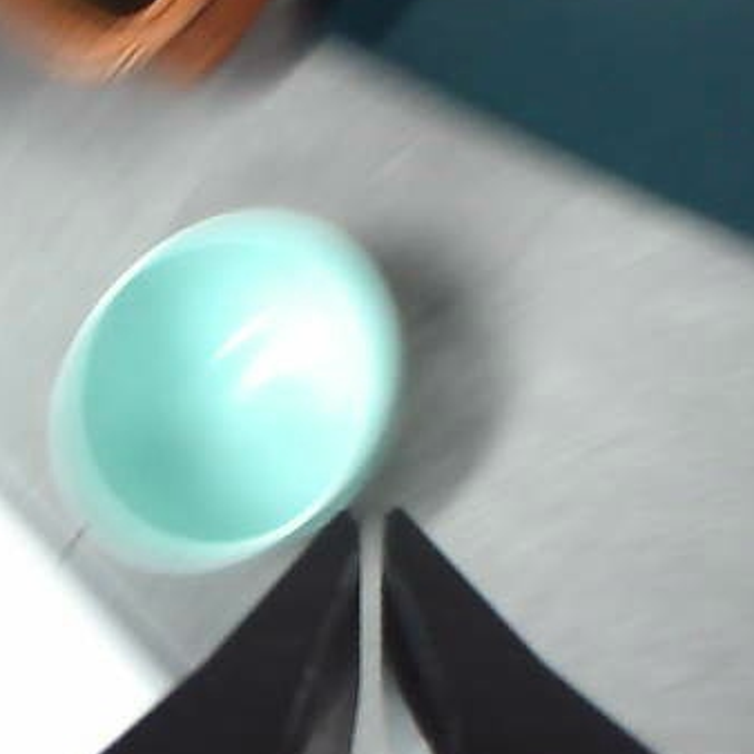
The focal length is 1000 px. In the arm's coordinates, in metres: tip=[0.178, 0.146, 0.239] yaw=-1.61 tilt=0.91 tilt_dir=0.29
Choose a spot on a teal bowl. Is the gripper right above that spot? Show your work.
Teal bowl: pixel (226, 384)
Going straight down, the gripper lands at: (636, 710)
Gap right in the image: about -0.142 m
Gap up in the image: about 0.121 m
Image right, in the arm's axes = (cos(yaw), sin(yaw)) = (cos(-1.61), sin(-1.61)) = (-0.039, -0.999)
Image up, in the arm's axes = (-sin(yaw), cos(yaw)) = (0.999, -0.039)
Move = gap right * image right + gap up * image up = -0.142 * (-0.039, -0.999) + 0.121 * (0.999, -0.039) = (0.126, 0.137) m
New position = tip + move = (0.178, 0.146) + (0.126, 0.137) = (0.304, 0.283) m
Length of the move = sqrt(0.126^2 + 0.137^2) = 0.186 m
Lined up (within 0.02 m)? 0.186 >= 0.02, so no
